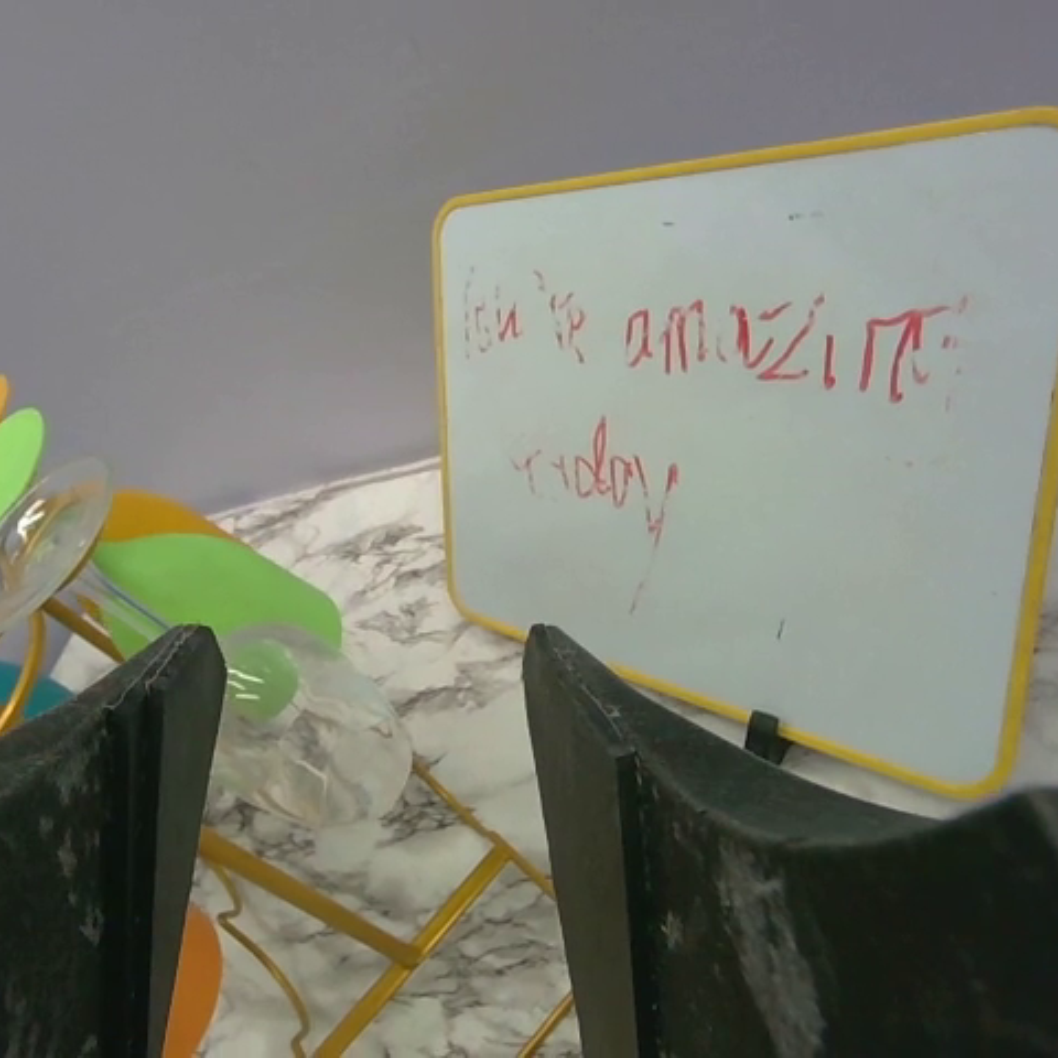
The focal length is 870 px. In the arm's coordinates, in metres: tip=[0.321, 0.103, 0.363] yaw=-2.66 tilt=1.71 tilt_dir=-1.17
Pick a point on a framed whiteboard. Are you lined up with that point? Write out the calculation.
Framed whiteboard: at (759, 391)
Going straight down, the gripper lands: below the picture
Offset right in the picture ≈ 0.101 m
Offset up in the picture ≈ 0.253 m
Picture right, in the arm's axes = (cos(yaw), sin(yaw)) = (cos(-2.66), sin(-2.66)) = (-0.886, -0.463)
Picture up, in the arm's axes = (-sin(yaw), cos(yaw)) = (0.463, -0.886)
Move = offset right · picture right + offset up · picture up = 0.101 · (-0.886, -0.463) + 0.253 · (0.463, -0.886) = (0.028, -0.271) m
New position = tip + move = (0.321, 0.103) + (0.028, -0.271) = (0.349, -0.168) m
Distance to move = √(0.028² + (-0.271)²) = 0.272 m
Lined up (within 0.02 m)? 0.272 ≥ 0.02, so no
